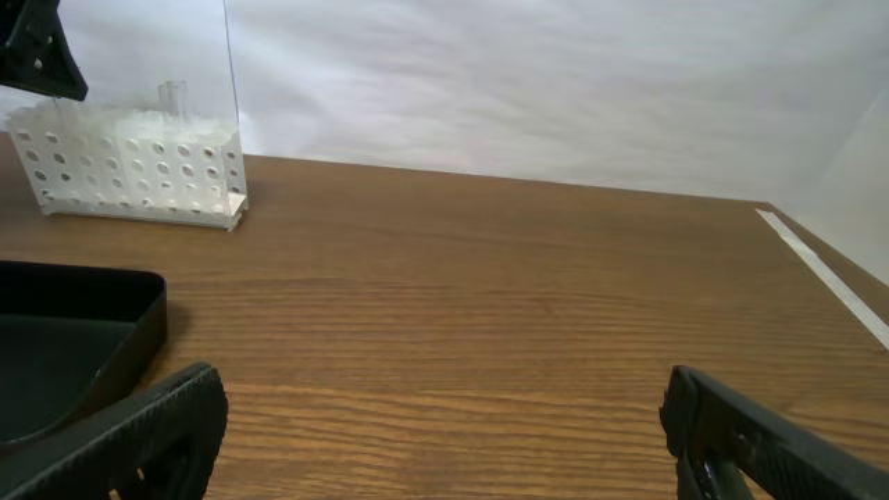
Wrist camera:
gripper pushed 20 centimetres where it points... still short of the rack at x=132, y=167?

Yes.

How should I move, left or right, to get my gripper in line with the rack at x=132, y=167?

Left.

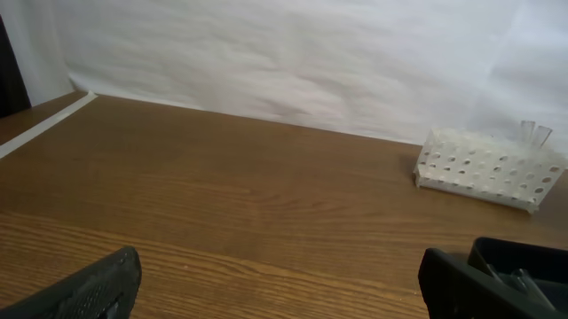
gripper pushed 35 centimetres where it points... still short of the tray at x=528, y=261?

No.

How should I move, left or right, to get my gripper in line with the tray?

Right.

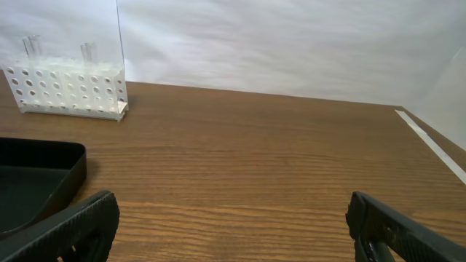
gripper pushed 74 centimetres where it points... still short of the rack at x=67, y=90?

No.

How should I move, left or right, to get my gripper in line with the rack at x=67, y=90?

Left.

